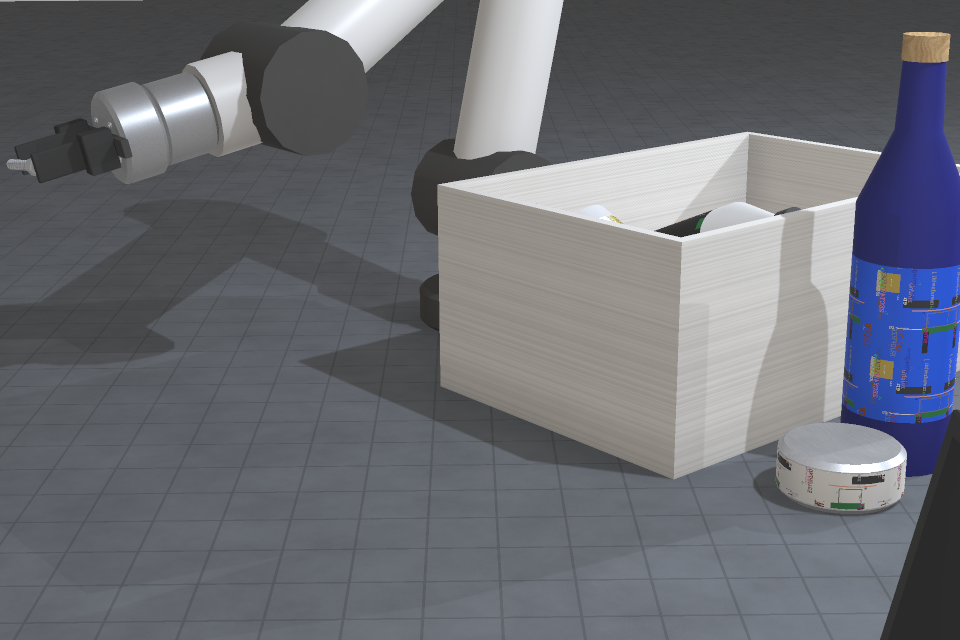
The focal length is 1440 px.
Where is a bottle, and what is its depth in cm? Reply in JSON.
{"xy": [908, 270], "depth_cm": 96.3}
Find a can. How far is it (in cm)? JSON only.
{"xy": [841, 468], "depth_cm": 93.5}
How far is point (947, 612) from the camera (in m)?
0.549
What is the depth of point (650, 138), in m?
2.353
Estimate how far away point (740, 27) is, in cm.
417.1
